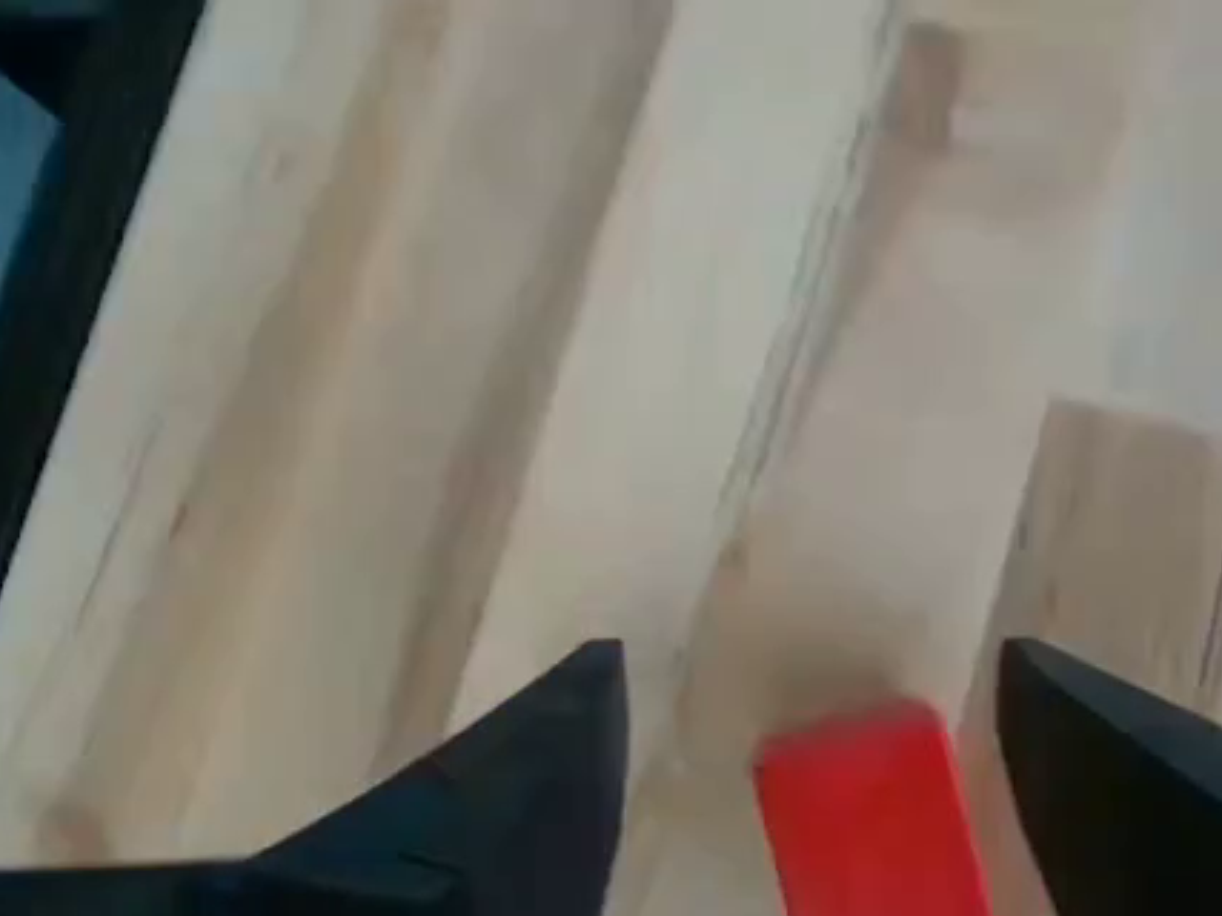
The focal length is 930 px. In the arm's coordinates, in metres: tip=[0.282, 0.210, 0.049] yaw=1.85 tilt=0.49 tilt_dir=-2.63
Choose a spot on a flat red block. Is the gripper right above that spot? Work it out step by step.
Flat red block: at (877, 857)
Going straight down, the gripper lands at: (835, 661)
Offset right in the image: about 0.006 m
Offset up in the image: about -0.025 m
Image right, in the arm's axes = (cos(yaw), sin(yaw)) = (cos(1.85), sin(1.85)) = (-0.276, 0.961)
Image up, in the arm's axes = (-sin(yaw), cos(yaw)) = (-0.961, -0.276)
Move = offset right * image right + offset up * image up = 0.006 * (-0.276, 0.961) + (-0.025) * (-0.961, -0.276) = (0.022, 0.013) m
Goal = tip + move = (0.282, 0.210) + (0.022, 0.013) = (0.304, 0.223) m
Length of the move = sqrt(0.022^2 + 0.013^2) = 0.026 m
Lined up (within 0.02 m)? 0.026 >= 0.02, so no
